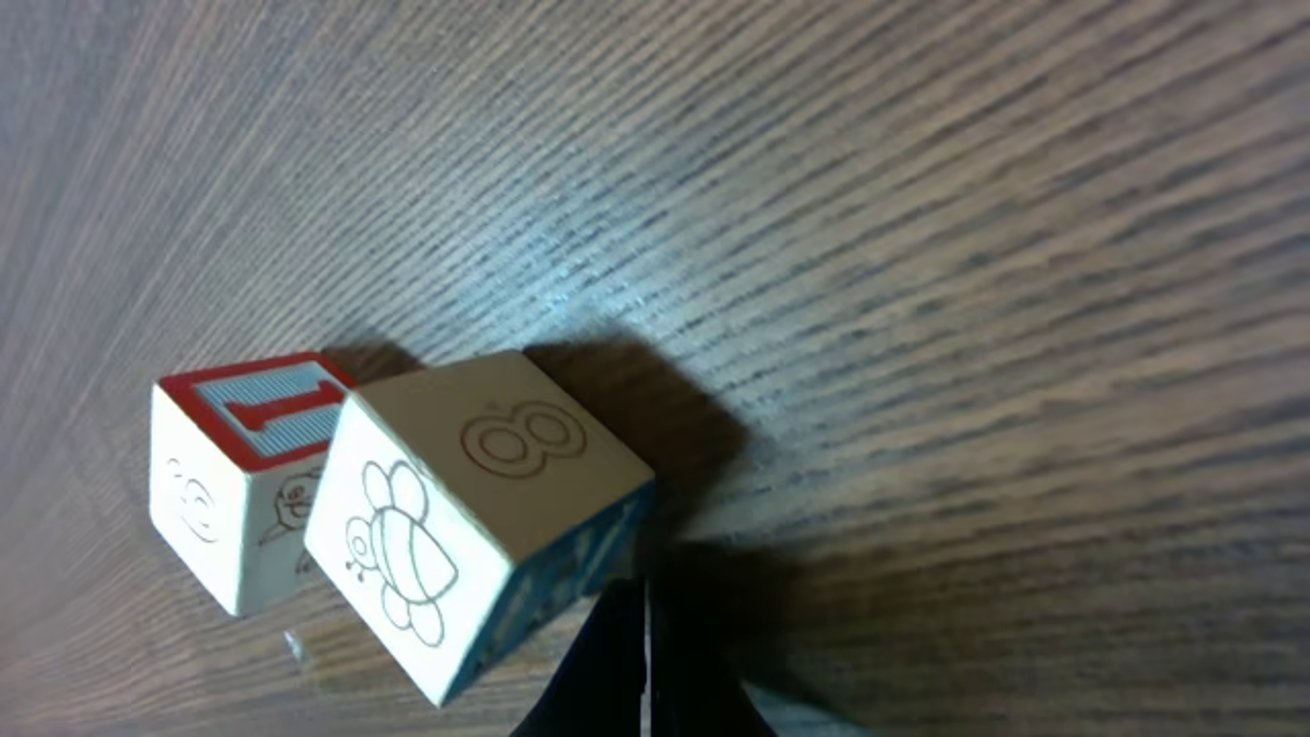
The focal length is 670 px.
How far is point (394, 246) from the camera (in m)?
0.116
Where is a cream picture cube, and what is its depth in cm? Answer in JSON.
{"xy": [484, 490], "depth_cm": 7.6}
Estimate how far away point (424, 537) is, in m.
0.077
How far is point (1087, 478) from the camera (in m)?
0.066
